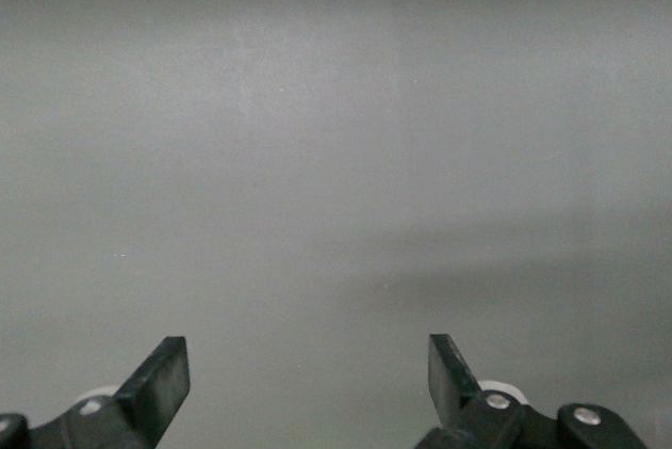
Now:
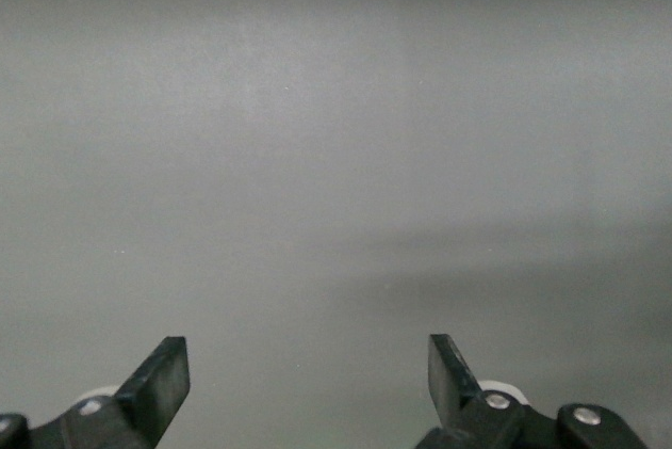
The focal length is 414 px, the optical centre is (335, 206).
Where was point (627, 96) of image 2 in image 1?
[624, 91]
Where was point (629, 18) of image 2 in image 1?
[625, 13]
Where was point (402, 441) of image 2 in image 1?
[403, 440]
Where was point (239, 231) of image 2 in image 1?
[236, 233]
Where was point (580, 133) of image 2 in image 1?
[577, 130]
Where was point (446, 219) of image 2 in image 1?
[443, 217]
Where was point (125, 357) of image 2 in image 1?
[126, 359]
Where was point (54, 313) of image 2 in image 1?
[57, 316]
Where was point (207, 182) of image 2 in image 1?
[204, 185]
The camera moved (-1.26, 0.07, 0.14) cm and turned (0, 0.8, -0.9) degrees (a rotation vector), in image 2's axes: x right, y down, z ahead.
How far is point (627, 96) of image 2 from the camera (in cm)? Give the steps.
Match in image 1: (624, 91)
Lens distortion: small
Corrected for the turn = (624, 91) rotated by (0, -0.8, 0.9) degrees = (617, 97)
Shift in x = 617 - 627 = -10 px
Pixels from centre = 617 - 335 = 282 px
Depth = (focal length · move right - pixels from centre · move ahead) / shift = (414 · (-1.26) - 282 · 0.14) / (-10) = (-521.64 - 39.48) / (-10) = -561.12 / (-10) = 56.1 cm
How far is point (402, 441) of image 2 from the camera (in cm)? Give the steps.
Match in image 1: (403, 440)
Lens distortion: small
Corrected for the turn = (403, 440) rotated by (0, -0.8, 0.9) degrees = (393, 440)
Shift in x = 393 - 402 = -9 px, too small to triangulate
Depth by eye ≈ 64.5 cm
